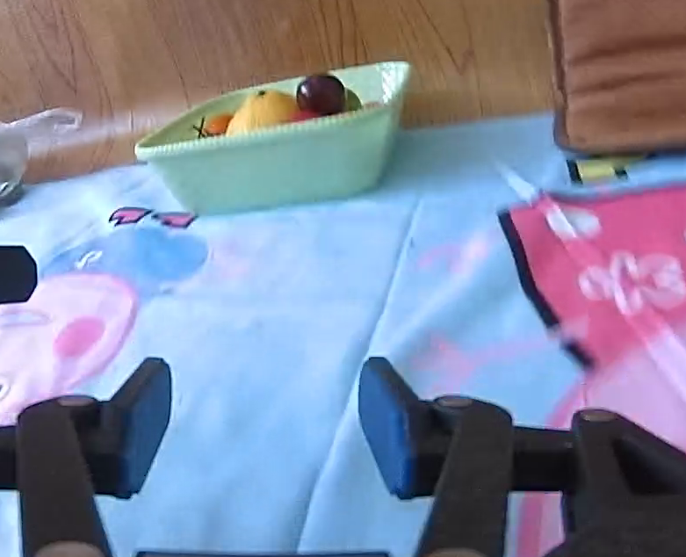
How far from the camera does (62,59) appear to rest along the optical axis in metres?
0.57

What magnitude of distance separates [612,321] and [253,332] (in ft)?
0.46

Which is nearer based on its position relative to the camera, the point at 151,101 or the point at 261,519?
the point at 261,519

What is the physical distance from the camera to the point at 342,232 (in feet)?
1.09

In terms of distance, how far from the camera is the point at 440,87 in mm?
497

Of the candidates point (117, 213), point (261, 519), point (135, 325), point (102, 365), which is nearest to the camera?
point (261, 519)

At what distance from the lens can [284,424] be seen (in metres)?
0.21

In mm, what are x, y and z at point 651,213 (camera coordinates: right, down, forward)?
(141, -27, 274)

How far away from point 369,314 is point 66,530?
0.20 metres

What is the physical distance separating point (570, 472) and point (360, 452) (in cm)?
11.7

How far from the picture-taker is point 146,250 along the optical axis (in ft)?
1.21

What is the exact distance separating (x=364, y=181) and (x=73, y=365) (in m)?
0.19

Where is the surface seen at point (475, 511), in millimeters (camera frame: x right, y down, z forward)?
(15, 26, 70)

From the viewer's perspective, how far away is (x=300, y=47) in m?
0.51

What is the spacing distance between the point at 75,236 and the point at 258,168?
147mm

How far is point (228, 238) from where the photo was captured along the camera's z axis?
1.171ft

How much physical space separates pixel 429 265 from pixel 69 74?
0.46 metres

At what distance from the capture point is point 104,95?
579 mm

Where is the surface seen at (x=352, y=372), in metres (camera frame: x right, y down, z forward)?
(0.004, 0.033, 0.230)

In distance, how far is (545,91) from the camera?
46.8 centimetres

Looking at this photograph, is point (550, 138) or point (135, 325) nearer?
point (135, 325)

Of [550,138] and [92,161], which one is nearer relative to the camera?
[550,138]

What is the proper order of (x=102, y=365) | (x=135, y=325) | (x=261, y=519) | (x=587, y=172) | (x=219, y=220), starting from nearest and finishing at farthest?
(x=261, y=519)
(x=102, y=365)
(x=135, y=325)
(x=587, y=172)
(x=219, y=220)
